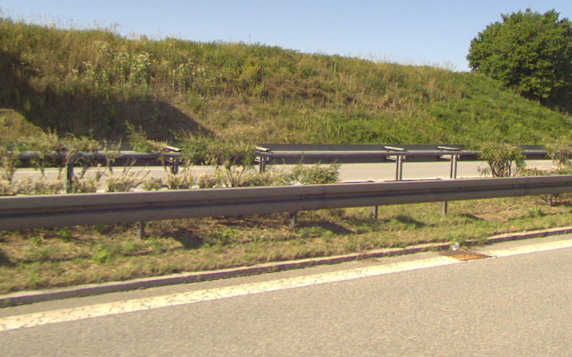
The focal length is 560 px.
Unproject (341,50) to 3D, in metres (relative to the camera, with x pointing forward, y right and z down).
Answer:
(34.59, 3.39, -7.62)

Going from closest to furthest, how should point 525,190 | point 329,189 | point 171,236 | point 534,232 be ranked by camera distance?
point 171,236, point 329,189, point 534,232, point 525,190

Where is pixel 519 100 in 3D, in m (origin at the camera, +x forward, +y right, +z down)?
(41.14, 16.70, -5.43)

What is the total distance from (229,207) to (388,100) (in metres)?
28.3

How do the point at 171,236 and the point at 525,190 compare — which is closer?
the point at 171,236

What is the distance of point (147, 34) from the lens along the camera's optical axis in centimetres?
2735

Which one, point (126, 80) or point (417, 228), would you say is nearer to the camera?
point (417, 228)

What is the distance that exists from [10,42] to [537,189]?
71.4 ft

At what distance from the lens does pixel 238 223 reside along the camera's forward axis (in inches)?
273

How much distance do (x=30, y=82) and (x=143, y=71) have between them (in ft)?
17.3

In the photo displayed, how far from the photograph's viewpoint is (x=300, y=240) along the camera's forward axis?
22.0 feet

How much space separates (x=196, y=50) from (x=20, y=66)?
30.1 feet

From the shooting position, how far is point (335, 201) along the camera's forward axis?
278 inches

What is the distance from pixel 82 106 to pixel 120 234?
17.9 metres

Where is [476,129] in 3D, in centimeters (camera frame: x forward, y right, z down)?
(3452, 1142, -291)

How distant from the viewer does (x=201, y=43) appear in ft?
97.9

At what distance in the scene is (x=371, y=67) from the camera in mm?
34827

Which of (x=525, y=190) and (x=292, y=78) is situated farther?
(x=292, y=78)

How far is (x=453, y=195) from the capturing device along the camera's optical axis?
8.28 m

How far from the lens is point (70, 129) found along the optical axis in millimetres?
21131

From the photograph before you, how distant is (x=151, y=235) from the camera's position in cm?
611

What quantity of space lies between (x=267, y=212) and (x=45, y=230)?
8.56ft

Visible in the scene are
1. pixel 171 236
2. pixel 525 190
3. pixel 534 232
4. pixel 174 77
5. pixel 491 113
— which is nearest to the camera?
pixel 171 236
